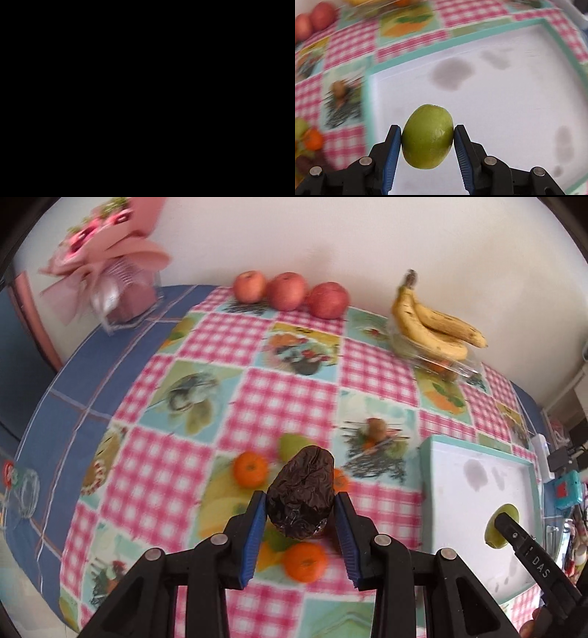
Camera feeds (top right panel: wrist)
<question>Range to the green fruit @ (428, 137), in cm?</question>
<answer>The green fruit @ (428, 137) sits about 10.3 centimetres away.</answer>
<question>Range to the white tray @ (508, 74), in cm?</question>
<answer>The white tray @ (508, 74) sits about 20.3 centimetres away.</answer>
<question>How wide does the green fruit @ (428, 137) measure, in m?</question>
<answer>The green fruit @ (428, 137): about 0.035 metres.</answer>
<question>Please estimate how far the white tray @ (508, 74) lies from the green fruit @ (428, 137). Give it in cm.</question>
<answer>roughly 15.5 centimetres</answer>
